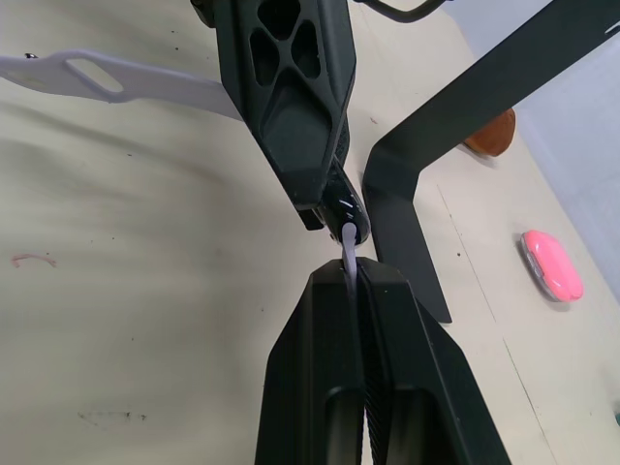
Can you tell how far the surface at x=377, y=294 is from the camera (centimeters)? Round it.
Approx. 7 cm.

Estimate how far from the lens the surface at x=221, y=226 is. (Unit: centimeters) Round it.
Approx. 19 cm.

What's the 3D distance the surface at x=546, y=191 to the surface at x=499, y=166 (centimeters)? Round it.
Approx. 15 cm.

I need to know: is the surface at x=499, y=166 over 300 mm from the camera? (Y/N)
Y.

